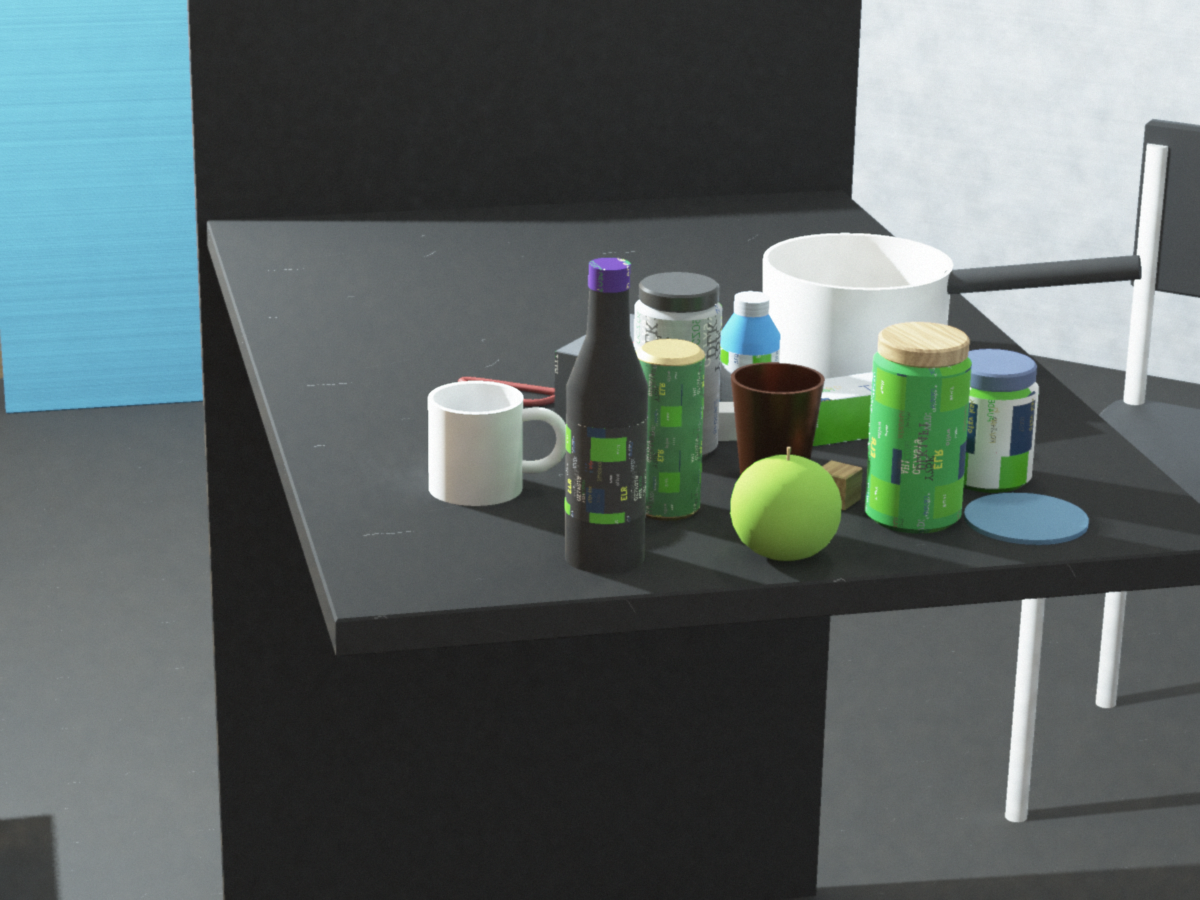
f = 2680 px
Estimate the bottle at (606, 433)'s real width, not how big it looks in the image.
0.2 feet
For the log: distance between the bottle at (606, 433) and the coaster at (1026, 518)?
1.2 feet
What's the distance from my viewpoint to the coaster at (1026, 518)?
6.9 feet
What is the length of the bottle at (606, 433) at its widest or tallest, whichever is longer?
0.8 feet
